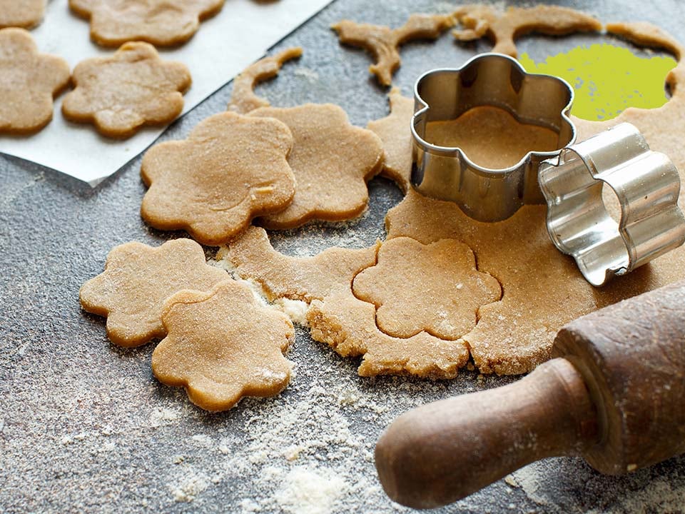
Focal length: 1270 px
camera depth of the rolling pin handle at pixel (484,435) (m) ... 0.437
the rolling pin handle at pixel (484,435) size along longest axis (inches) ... 3.0
